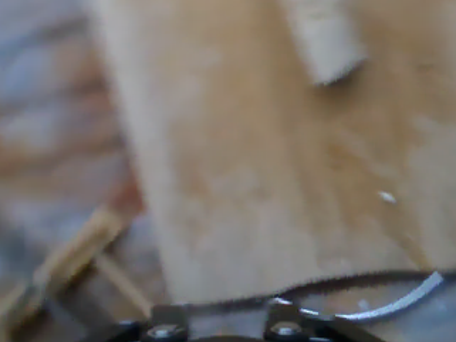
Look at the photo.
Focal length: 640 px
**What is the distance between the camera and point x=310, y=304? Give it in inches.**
16.3 inches

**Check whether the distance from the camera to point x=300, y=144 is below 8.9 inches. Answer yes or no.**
no

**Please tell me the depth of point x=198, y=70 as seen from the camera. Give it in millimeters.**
384 millimeters

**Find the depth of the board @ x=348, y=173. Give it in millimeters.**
382 millimeters

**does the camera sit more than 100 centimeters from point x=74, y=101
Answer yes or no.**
no

